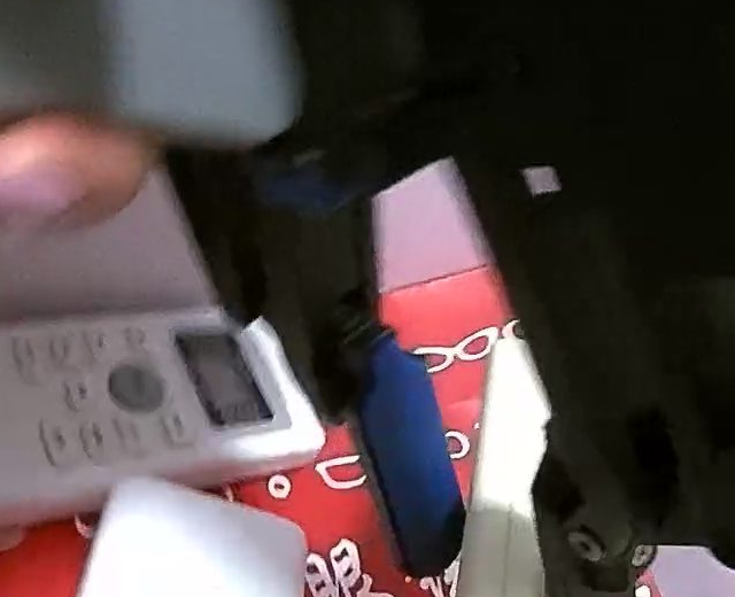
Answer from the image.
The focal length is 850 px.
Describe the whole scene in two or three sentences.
A white device with buttons and a small dark screen sits at the left, with other pale objects nearby. A blue item lies near the middle over a red surface with white line patterns, including a glasses shape. Dark gripper-like parts fill much of the right side, and a blurry fingertip shows at the upper left.
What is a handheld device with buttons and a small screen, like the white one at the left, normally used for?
Controlling an appliance remotely
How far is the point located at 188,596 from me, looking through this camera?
187 mm or so.
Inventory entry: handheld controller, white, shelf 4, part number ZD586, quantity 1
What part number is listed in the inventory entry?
ZD586
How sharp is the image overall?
It is rather blurry and soft, especially at the upper left.
